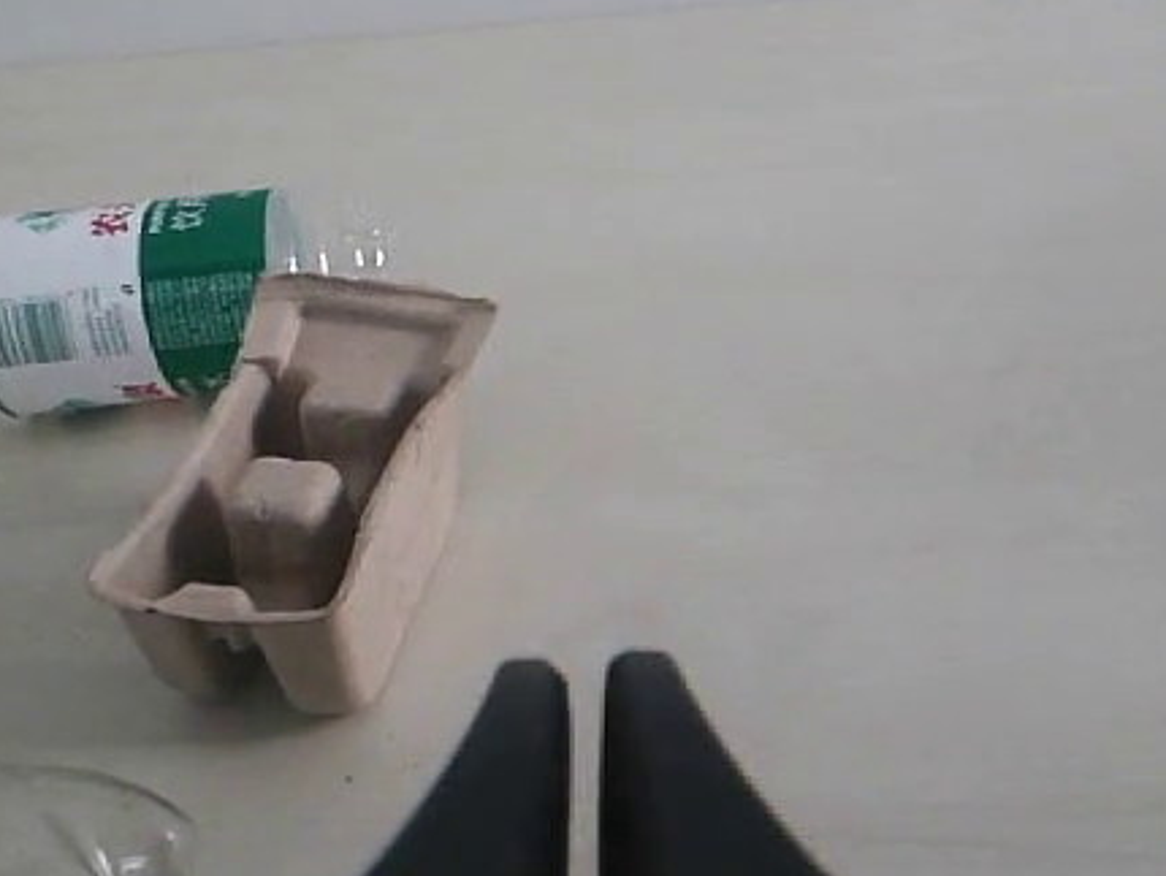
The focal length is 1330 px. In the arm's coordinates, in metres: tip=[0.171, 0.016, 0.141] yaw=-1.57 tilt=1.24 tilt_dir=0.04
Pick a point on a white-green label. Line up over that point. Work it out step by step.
White-green label: at (104, 302)
Spot straight below the gripper: below the picture
Gap right in the picture: about -0.155 m
Gap up in the picture: about 0.255 m
Picture right, in the arm's axes = (cos(yaw), sin(yaw)) = (cos(-1.57), sin(-1.57)) = (0.001, -1.000)
Picture up, in the arm's axes = (-sin(yaw), cos(yaw)) = (1.000, 0.001)
Move = gap right * picture right + gap up * picture up = -0.155 * (0.001, -1.000) + 0.255 * (1.000, 0.001) = (0.255, 0.155) m
Goal = tip + move = (0.171, 0.016) + (0.255, 0.155) = (0.426, 0.171) m
Distance to move = sqrt(0.255^2 + 0.155^2) = 0.298 m
Lined up before moving (within 0.02 m)? 0.298 >= 0.02, so no
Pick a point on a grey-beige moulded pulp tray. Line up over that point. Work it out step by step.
Grey-beige moulded pulp tray: at (310, 494)
Spot straight below the gripper: below the picture
Gap right in the picture: about -0.078 m
Gap up in the picture: about 0.165 m
Picture right, in the arm's axes = (cos(yaw), sin(yaw)) = (cos(-1.57), sin(-1.57)) = (0.001, -1.000)
Picture up, in the arm's axes = (-sin(yaw), cos(yaw)) = (1.000, 0.001)
Move = gap right * picture right + gap up * picture up = -0.078 * (0.001, -1.000) + 0.165 * (1.000, 0.001) = (0.165, 0.078) m
Goal = tip + move = (0.171, 0.016) + (0.165, 0.078) = (0.336, 0.094) m
Distance to move = sqrt(0.165^2 + 0.078^2) = 0.183 m
Lined up before moving (within 0.02 m)? 0.183 >= 0.02, so no
